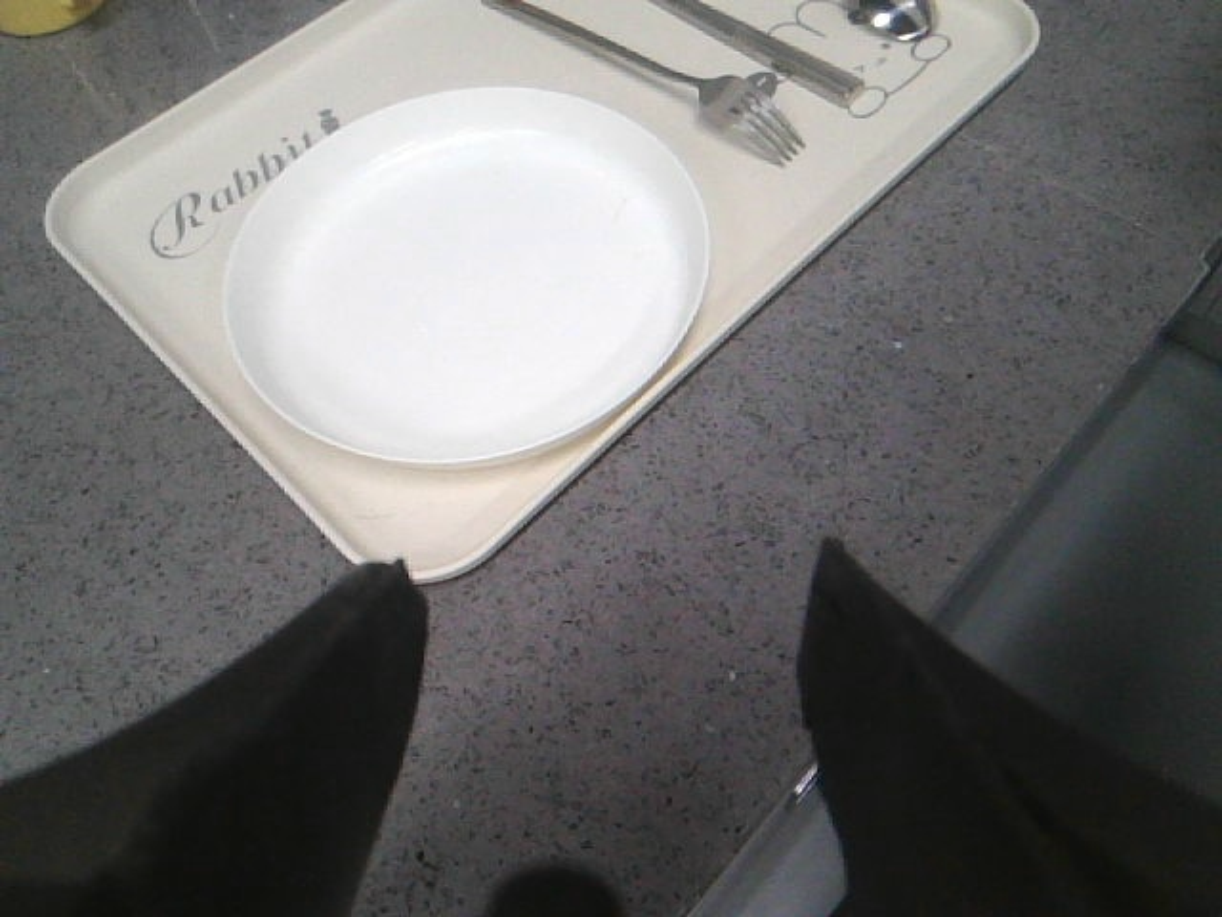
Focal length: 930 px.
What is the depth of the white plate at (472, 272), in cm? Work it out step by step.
Actual span ~ 18.1 cm
Edge pixels: (228, 277), (705, 277)
Span in the image = 705 - 228 = 477 px
Depth = focal length * actual span / span in the image = 930 * 18.1 / 477 = 35.3 cm
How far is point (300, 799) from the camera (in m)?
0.086
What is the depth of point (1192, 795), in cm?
7.1
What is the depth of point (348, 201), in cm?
39.3
